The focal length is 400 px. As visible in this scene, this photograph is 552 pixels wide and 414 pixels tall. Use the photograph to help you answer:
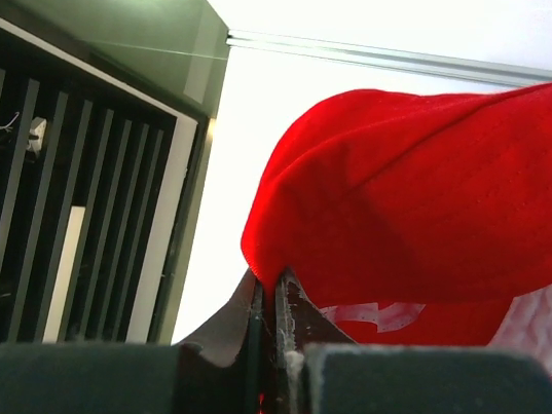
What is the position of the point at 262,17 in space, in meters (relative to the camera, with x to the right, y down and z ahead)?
(-0.026, -0.370, 0.796)

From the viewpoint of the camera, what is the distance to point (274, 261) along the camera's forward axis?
0.452 feet

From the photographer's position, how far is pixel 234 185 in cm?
89.7

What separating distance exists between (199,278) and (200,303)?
0.184 feet

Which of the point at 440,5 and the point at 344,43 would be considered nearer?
the point at 440,5

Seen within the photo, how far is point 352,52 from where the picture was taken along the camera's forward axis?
81.0cm

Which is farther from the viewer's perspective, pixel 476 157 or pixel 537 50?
pixel 537 50

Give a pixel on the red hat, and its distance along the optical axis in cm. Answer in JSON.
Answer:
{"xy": [436, 194], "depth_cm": 16.3}

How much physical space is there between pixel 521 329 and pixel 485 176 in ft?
0.295

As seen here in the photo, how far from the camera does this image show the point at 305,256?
157 millimetres

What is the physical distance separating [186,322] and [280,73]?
0.596m

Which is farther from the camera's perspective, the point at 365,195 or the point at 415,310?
the point at 415,310

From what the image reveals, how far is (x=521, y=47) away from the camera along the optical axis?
63.4 centimetres

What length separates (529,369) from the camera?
33 millimetres

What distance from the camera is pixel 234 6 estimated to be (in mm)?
769

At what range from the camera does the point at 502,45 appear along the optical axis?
0.642 metres

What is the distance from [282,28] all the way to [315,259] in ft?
2.487

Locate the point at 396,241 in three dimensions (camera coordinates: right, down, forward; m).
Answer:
(0.051, 0.015, 0.170)
